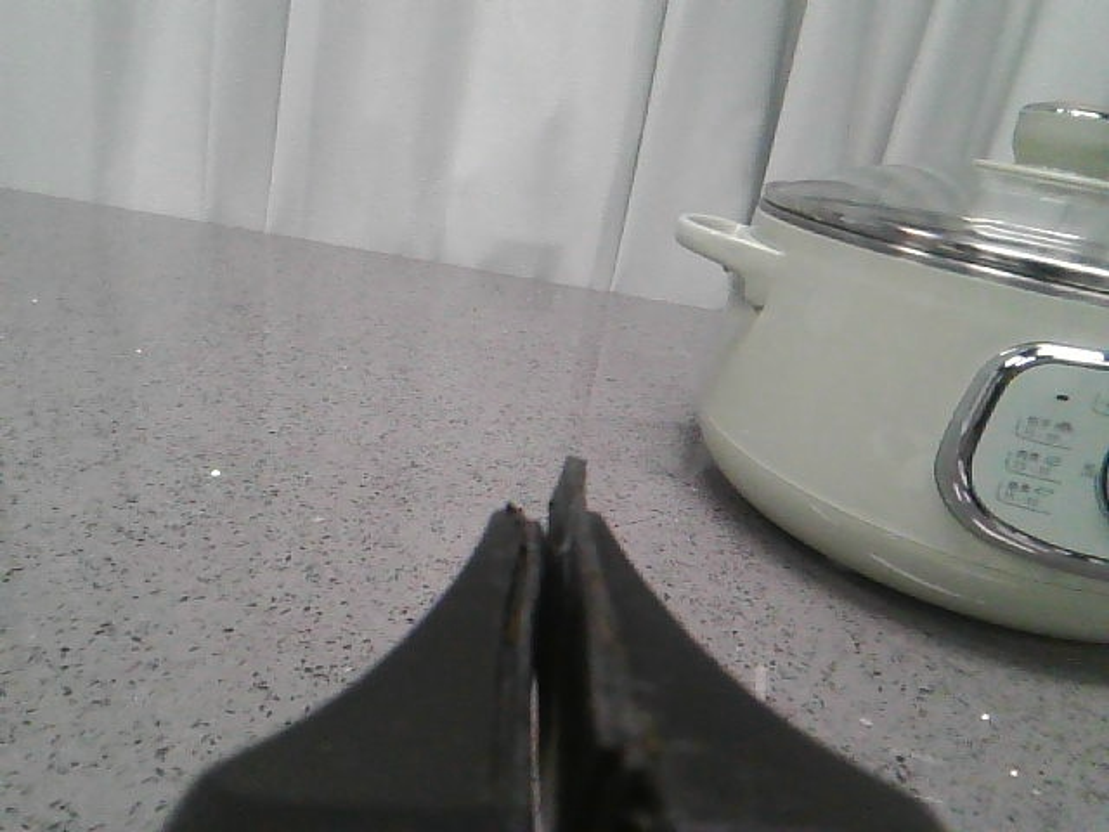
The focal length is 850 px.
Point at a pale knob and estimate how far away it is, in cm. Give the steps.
Position in the image: (1061, 137)
Edges: (1058, 169), (1070, 103)
Size in pixels = sqrt((1070 - 1058)^2 + (169 - 103)^2) = 67 px
Physical size ≈ 2.6 cm
Depth = focal length * physical size / size in pixels = 850 * 2.6 / 67 = 33.0 cm
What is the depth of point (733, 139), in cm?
74.7
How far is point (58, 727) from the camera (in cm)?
21.1
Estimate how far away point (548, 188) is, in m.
0.765
